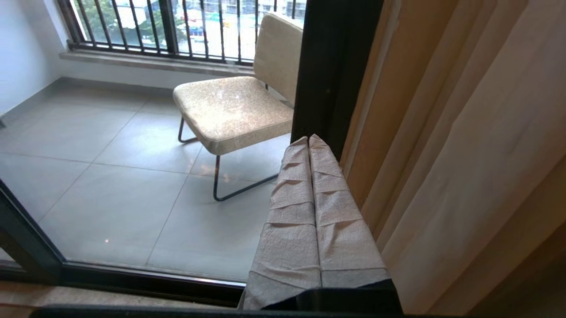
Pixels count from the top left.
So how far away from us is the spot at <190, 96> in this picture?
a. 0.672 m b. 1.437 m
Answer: b. 1.437 m
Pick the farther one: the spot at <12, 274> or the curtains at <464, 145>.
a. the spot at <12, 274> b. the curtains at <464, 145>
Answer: a. the spot at <12, 274>
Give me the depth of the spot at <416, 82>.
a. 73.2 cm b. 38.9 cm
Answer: b. 38.9 cm
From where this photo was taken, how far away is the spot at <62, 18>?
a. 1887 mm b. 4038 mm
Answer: a. 1887 mm
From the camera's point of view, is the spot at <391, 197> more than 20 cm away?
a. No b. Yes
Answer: b. Yes
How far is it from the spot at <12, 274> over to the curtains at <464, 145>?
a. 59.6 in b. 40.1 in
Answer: a. 59.6 in
